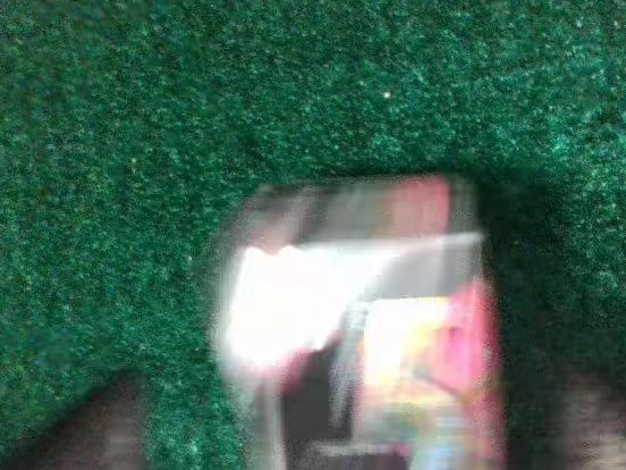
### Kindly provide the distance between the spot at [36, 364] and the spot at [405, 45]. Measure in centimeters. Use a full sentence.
The 3D distance between the spot at [36, 364] and the spot at [405, 45] comes to 11.0 cm.

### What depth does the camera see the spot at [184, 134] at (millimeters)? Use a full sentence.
Seen from the camera, the spot at [184, 134] lies at a depth of 152 mm.

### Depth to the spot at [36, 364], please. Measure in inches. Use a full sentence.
Looking through the camera, the spot at [36, 364] is about 6.4 in away.

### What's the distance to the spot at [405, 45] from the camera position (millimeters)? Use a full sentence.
The depth of the spot at [405, 45] is 145 mm.

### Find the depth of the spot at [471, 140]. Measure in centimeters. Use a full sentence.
Relative to the camera, the spot at [471, 140] sits at a depth of 14.7 cm.

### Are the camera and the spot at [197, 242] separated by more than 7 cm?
yes

